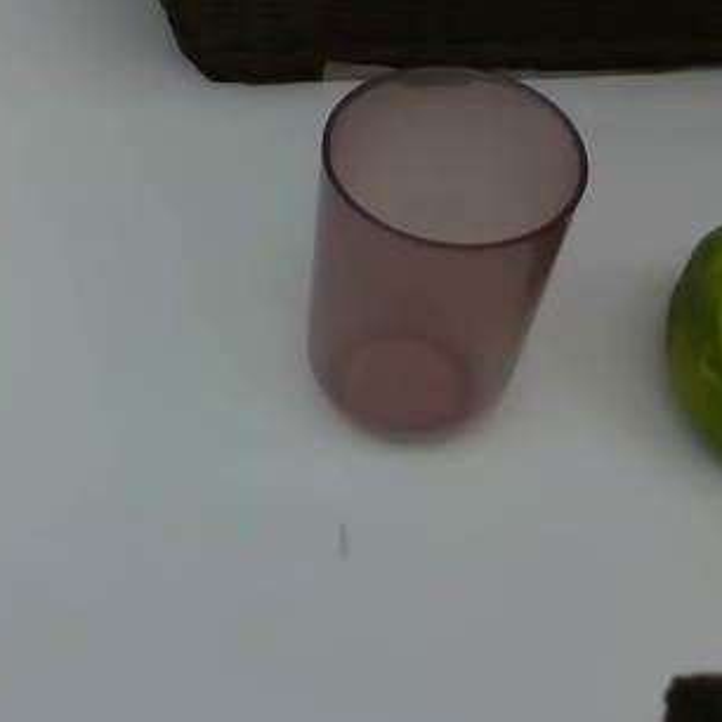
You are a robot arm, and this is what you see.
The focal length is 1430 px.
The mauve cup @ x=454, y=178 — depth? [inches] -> In camera coordinates, the mauve cup @ x=454, y=178 has a depth of 16 in.
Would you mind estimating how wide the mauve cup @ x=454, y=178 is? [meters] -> A gripper closing on the mauve cup @ x=454, y=178 needs an opening of about 0.06 m.
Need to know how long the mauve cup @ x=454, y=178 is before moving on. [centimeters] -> The longest visible dimension of the mauve cup @ x=454, y=178 is 11 cm.
